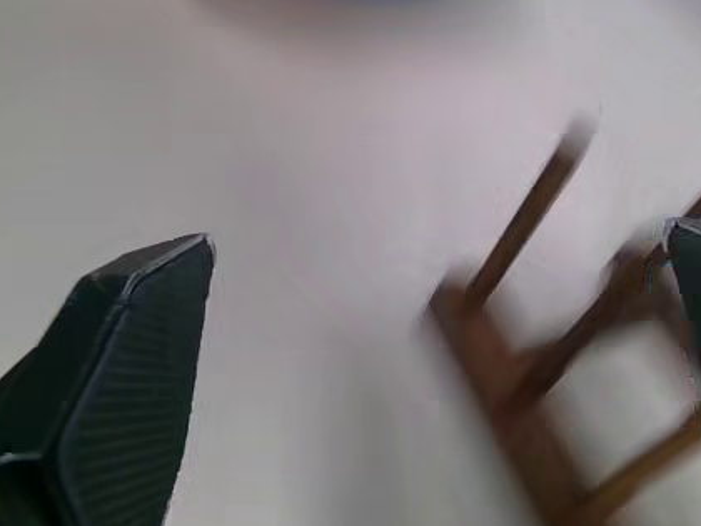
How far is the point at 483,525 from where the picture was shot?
206 mm

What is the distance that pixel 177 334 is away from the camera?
0.09m

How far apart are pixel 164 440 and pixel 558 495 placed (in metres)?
0.16

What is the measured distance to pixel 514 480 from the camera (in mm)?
217

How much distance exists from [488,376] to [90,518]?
0.17 meters

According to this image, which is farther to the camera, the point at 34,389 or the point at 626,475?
the point at 626,475

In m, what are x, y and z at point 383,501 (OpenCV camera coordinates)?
(0.010, 0.071, 0.203)

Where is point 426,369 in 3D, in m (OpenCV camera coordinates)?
(0.027, 0.038, 0.237)

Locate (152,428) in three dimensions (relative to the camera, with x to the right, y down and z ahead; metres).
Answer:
(-0.022, 0.019, 0.078)

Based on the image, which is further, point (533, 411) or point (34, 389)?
point (533, 411)

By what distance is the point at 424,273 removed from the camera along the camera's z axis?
0.26 meters

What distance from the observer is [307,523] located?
7.57 inches

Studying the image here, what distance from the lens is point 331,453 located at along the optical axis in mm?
209

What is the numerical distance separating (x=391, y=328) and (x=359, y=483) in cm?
5.9

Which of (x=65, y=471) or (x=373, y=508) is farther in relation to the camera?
(x=373, y=508)

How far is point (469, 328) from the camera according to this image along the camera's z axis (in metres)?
0.23

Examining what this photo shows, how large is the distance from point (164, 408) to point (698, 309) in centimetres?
7.4

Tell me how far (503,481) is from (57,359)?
0.18 meters

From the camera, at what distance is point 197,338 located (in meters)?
0.10

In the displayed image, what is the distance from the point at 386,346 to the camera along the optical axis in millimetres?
239

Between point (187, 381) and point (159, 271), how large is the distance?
1.7 centimetres
